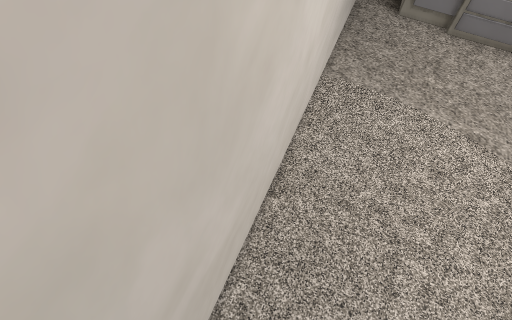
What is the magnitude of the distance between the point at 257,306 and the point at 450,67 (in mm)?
2083

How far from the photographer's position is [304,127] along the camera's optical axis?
1.996 m

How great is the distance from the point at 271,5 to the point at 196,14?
0.305m

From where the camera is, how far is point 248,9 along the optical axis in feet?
1.781

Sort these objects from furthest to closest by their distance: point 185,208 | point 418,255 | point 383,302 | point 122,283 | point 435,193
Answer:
point 435,193 > point 418,255 > point 383,302 > point 185,208 > point 122,283

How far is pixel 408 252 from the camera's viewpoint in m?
1.588

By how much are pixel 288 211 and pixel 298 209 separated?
0.049 m

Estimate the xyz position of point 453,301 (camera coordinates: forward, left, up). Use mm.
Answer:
(1472, -806, -578)

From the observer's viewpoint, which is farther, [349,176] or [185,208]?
[349,176]

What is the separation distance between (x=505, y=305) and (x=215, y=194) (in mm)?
1424

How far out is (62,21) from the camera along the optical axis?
224 mm

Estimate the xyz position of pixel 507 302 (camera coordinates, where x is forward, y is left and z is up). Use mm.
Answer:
(1490, -1039, -589)

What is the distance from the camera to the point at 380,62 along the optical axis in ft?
7.966

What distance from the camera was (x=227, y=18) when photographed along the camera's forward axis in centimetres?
47.7

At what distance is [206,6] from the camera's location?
0.406m

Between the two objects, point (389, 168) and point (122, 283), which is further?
point (389, 168)

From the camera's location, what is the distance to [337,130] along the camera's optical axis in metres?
2.004

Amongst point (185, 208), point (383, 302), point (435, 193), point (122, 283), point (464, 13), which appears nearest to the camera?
point (122, 283)

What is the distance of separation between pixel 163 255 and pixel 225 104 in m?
0.265

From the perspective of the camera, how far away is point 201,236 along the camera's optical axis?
2.541 ft

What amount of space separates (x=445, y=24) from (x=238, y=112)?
2.687 m

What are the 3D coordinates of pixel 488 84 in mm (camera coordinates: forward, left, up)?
(2386, -1539, 500)
